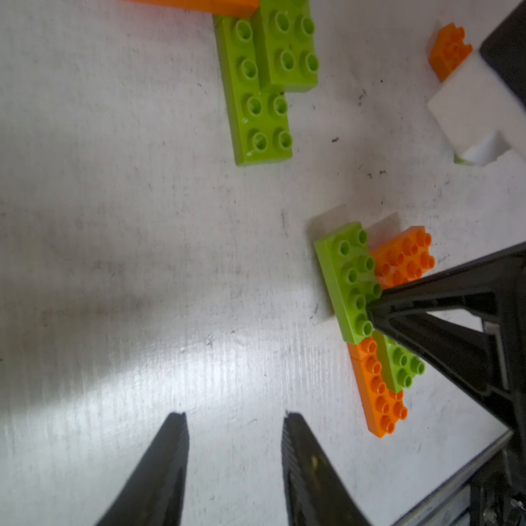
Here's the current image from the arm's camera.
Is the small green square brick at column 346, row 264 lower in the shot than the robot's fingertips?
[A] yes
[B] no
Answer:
[B]
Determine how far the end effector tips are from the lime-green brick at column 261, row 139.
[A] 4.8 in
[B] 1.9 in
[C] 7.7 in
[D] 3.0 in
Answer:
[A]
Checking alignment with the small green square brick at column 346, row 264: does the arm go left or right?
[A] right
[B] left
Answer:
[A]
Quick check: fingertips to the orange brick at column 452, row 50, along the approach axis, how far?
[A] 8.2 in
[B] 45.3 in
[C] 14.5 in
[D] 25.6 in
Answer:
[A]
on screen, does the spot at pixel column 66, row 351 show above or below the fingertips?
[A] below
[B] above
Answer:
[B]
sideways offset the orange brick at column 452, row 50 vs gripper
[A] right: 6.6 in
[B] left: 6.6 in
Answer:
[A]
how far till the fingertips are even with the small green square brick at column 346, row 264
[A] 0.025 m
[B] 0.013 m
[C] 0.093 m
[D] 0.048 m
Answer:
[C]
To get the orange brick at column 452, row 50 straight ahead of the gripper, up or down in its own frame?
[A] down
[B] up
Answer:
[B]
